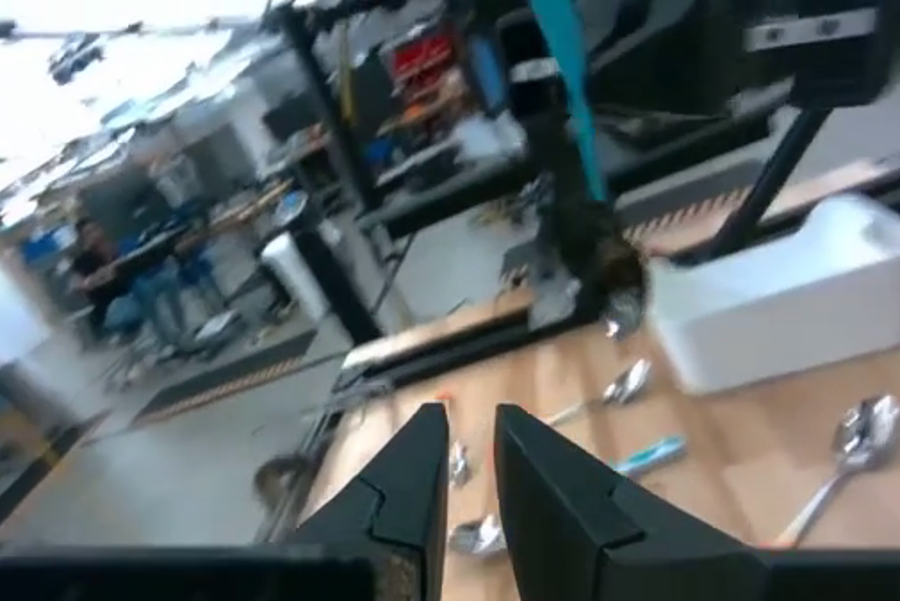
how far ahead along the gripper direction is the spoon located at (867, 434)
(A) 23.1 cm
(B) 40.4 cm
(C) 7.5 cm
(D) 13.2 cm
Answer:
A
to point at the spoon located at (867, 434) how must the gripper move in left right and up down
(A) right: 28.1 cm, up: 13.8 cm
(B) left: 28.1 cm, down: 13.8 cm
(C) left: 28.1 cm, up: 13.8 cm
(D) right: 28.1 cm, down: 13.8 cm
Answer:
D
